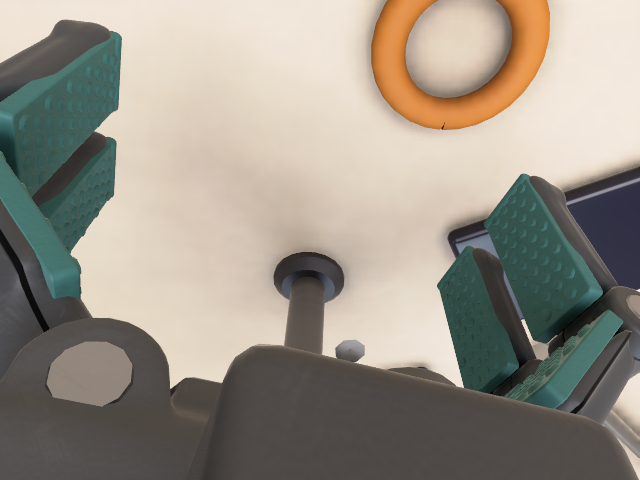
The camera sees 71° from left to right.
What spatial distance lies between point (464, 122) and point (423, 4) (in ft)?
0.147

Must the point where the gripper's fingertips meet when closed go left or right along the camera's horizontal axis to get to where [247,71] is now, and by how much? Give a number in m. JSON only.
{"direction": "left", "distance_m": 0.024}

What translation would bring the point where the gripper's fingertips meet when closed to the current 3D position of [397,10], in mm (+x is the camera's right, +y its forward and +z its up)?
(28, 9, 56)

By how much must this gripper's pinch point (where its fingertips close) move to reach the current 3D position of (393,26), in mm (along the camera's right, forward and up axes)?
(27, 11, 53)

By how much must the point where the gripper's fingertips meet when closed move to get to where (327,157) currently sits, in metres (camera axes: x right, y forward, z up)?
(0.006, 0.057, 0.018)

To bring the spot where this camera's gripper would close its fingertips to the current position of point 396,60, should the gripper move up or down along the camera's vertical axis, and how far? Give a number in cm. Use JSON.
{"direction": "up", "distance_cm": 4.4}

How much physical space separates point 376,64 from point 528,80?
0.053 meters

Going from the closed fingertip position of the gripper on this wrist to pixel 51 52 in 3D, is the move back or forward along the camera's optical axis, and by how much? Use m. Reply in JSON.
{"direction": "back", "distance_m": 0.044}

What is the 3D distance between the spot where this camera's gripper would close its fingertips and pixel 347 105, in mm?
57

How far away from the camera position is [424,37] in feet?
0.522

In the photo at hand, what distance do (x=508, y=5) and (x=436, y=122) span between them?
0.043 m

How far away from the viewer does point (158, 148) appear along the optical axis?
19.3 centimetres

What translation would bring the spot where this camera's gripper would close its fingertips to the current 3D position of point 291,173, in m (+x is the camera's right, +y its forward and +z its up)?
(-0.010, 0.063, 0.012)

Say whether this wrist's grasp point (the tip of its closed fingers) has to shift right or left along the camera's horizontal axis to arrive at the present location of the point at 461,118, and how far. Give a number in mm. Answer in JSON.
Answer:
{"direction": "right", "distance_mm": 55}

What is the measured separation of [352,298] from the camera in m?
0.251

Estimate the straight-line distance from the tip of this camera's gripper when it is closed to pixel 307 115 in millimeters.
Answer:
56

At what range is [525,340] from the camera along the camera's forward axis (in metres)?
0.124

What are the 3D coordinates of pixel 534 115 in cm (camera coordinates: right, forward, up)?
(8.4, 17.6, 4.9)

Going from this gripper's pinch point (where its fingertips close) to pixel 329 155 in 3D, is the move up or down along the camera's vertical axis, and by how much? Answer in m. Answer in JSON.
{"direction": "up", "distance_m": 0.019}

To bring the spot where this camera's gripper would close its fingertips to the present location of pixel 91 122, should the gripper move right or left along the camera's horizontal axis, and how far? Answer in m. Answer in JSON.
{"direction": "left", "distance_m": 0.050}
